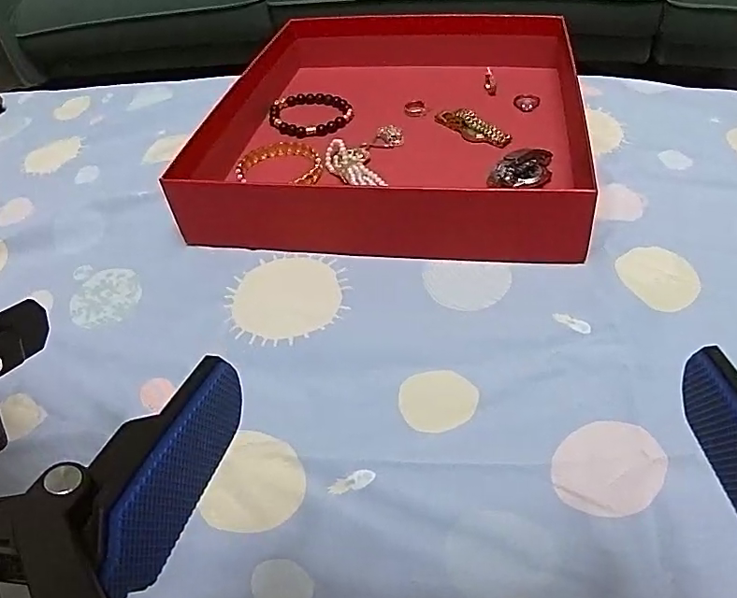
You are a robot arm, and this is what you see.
between the point at x=604, y=163 and the point at x=7, y=28 which is further from camera
Looks like the point at x=7, y=28.

how far the point at x=291, y=247 from the point at x=604, y=163
A rough figure will do.
Around 205 millimeters.

How far from the point at x=173, y=497 is the point at x=561, y=563? A rough figure will do.
Straight line: 157 millimeters.

